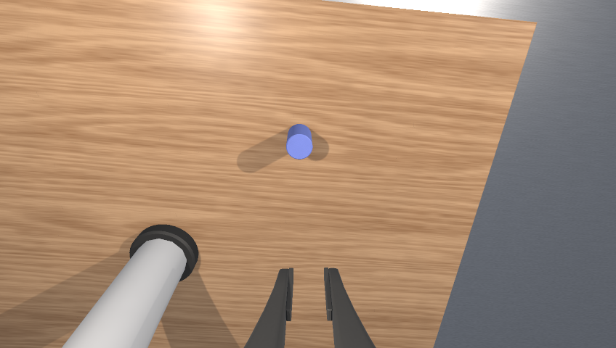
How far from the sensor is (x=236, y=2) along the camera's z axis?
0.354m

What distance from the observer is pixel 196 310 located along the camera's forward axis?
515 mm

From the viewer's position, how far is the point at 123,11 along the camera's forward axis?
35.4 cm

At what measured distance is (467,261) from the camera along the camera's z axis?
144.6 cm

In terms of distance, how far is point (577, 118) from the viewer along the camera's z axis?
1.212 meters

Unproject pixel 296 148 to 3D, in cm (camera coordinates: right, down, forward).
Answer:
(-1.3, -2.8, 36.5)

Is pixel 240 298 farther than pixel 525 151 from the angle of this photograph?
No

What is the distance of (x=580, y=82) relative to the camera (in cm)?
116.2

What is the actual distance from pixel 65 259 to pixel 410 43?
0.554 metres

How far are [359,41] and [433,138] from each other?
15.3 cm

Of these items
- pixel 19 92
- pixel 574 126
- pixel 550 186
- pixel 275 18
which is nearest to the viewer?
pixel 275 18

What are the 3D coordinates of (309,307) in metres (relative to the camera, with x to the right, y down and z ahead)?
(0.002, 0.213, 0.518)

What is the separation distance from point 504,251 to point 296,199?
1358mm

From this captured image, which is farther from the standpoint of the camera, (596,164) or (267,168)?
(596,164)

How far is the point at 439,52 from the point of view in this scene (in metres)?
0.378

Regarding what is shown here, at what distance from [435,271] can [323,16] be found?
0.394 meters

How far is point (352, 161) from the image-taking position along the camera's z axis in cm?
42.6
